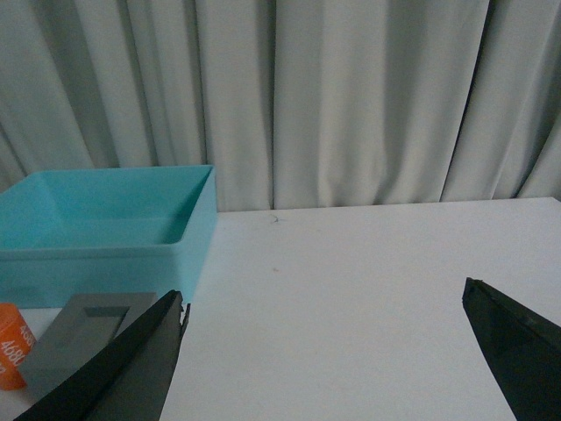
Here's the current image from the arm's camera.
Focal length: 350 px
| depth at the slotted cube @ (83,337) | 33 centimetres. |
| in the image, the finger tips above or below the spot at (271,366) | Above. |
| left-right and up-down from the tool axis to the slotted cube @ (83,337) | Left 20 centimetres and down 20 centimetres. |
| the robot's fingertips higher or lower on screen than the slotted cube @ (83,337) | Higher. |
